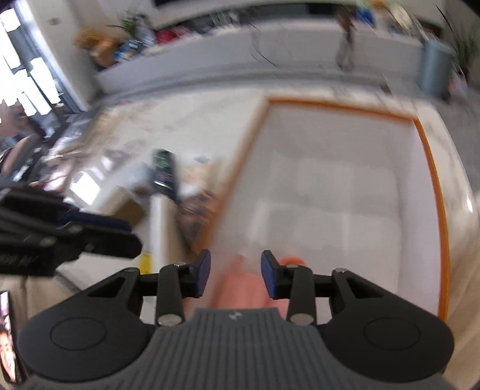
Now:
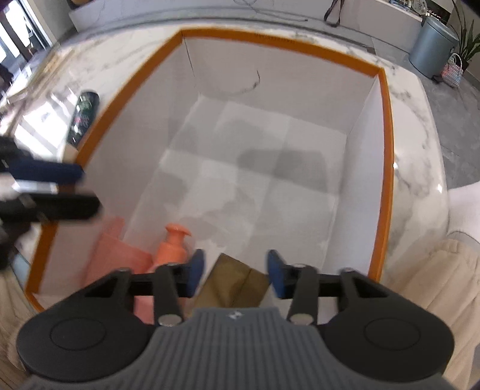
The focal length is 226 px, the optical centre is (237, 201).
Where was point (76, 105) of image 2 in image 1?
[154, 163]
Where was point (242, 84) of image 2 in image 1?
[313, 143]
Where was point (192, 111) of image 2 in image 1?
[272, 168]
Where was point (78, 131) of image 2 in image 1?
[165, 185]
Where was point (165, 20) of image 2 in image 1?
[193, 81]
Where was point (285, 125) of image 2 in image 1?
[348, 173]
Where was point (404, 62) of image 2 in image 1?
[415, 89]
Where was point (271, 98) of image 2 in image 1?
[335, 152]
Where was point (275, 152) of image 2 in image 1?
[346, 194]
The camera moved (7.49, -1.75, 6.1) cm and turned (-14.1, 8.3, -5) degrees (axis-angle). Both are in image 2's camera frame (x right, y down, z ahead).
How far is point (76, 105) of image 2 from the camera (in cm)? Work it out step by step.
Same point in image 1: (154, 163)
Lens distortion: too large to triangulate
Depth ≈ 27.5 cm
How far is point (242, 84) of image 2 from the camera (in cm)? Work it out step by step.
Same point in image 1: (313, 143)
Lens distortion: too large to triangulate
Depth ≈ 24.3 cm
